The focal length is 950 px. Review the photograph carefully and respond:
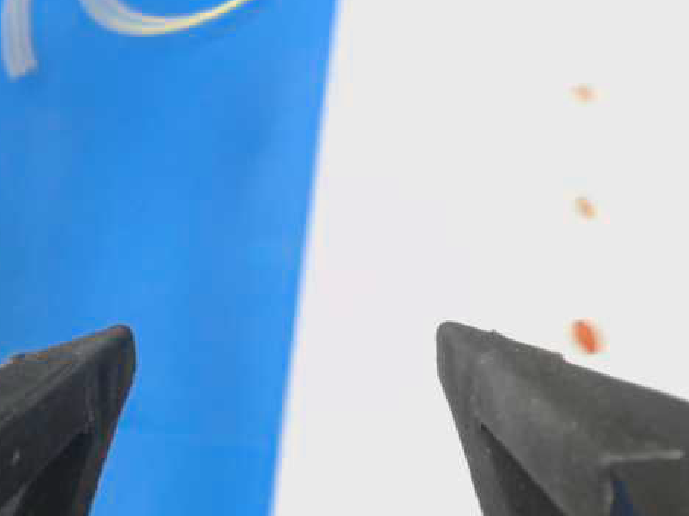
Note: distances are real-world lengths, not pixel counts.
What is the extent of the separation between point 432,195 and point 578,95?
8.8 centimetres

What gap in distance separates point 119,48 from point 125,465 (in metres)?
0.219

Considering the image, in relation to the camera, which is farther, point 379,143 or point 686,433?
point 379,143

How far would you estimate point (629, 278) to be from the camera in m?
0.395

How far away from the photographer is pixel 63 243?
1.348 ft

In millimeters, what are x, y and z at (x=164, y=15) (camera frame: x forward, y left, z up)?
(488, 92, 124)

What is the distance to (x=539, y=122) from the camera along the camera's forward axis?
1.471 feet

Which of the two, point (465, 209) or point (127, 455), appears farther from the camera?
point (465, 209)

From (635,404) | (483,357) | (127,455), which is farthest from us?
(127,455)

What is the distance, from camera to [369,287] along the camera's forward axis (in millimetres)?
404

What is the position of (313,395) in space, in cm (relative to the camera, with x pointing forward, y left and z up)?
(37.6, 1.2, -5.5)

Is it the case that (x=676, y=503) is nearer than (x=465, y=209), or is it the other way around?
(x=676, y=503)

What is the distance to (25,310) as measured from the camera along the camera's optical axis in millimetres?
392

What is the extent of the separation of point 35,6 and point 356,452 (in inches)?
11.43

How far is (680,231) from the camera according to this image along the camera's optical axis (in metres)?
0.421

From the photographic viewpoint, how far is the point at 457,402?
142mm

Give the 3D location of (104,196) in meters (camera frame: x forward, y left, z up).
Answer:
(0.426, 0.108, 0.028)

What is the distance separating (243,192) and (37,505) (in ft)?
1.048

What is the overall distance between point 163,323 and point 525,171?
17.5 centimetres

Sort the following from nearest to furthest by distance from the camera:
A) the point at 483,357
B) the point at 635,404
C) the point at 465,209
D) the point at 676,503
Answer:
the point at 676,503 → the point at 635,404 → the point at 483,357 → the point at 465,209

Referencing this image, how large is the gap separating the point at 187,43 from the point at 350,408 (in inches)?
8.34

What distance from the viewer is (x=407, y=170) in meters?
0.437

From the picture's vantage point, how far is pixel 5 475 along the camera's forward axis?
0.093m
